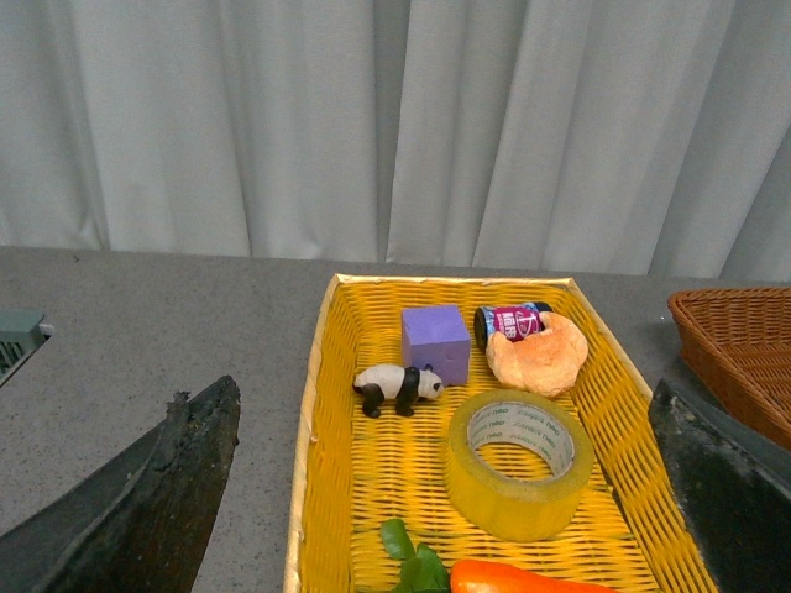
Is it a move to the right to line the TCP up with the tape @ (x=514, y=509)? Write 1 for yes and 0 for no.
Answer: 1
60 centimeters forward along the gripper axis — would that still leave it short of the panda toy @ (x=383, y=382)? Write 1 for yes and 0 for no.
Answer: 0
The tape @ (x=514, y=509): how far above or below the gripper axis, as the wrist camera sees it?
Answer: Down by 22.7 centimeters
By how much, and which way, is the panda toy @ (x=383, y=382) off to the side of the gripper?
Answer: Left by 2.0 centimeters
